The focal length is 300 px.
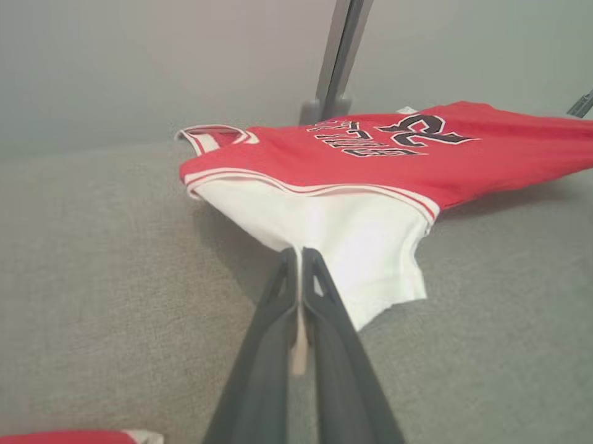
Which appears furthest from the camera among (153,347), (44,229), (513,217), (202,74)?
(202,74)

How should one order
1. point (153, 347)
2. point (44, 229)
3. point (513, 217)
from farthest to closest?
1. point (513, 217)
2. point (44, 229)
3. point (153, 347)

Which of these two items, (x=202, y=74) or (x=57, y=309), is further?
(x=202, y=74)

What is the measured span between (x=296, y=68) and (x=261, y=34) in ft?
0.272

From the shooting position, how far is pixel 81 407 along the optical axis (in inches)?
5.87

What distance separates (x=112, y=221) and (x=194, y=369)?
0.410ft

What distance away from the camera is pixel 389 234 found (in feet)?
0.554

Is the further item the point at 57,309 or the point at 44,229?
the point at 44,229

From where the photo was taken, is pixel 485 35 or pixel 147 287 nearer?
pixel 147 287

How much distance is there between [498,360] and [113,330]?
0.770 feet

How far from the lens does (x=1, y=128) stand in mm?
397

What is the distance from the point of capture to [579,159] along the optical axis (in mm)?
265

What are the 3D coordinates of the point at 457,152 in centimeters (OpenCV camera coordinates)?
(14.7, -6.4, 27.5)

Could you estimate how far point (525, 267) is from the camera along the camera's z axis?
9.64 inches

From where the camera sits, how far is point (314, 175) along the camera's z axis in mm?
205

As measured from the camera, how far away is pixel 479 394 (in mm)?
179

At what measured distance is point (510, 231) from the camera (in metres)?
0.267

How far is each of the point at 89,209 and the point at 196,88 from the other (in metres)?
0.312

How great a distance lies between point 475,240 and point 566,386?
0.114 meters

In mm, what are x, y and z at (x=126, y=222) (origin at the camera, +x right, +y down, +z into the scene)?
(-123, 1, 224)

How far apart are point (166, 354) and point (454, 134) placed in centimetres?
31.7

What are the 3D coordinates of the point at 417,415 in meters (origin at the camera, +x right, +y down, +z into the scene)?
(0.066, 0.106, 0.167)

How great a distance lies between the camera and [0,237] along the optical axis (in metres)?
0.203
